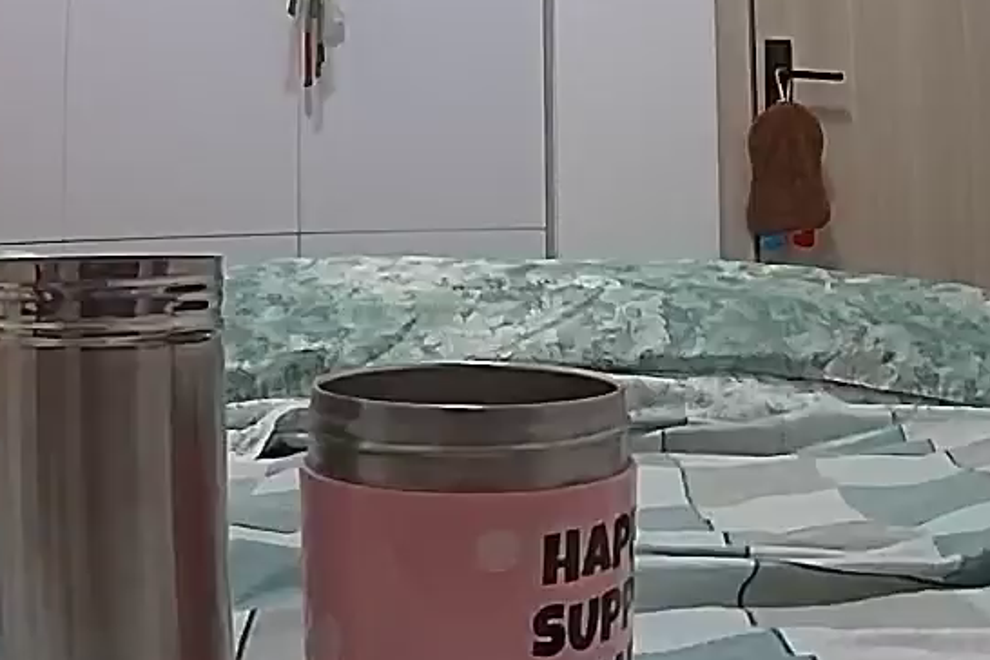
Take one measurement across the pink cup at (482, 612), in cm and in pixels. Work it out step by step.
True size ≈ 7.6 cm
Edge pixels: (307, 612), (630, 612)
Size in the image = 630 − 307 = 323 px
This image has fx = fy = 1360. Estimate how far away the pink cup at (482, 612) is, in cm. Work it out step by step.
Depth = focal length × true size ÷ size in the image = 1360 × 7.6 ÷ 323 = 32.0 cm
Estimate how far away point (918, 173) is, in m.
2.425
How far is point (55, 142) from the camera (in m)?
2.228
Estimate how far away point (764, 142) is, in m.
2.354
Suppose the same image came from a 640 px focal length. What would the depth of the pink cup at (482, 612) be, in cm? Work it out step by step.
Depth = focal length × true size ÷ size in the image = 640 × 7.6 ÷ 323 = 15.1 cm
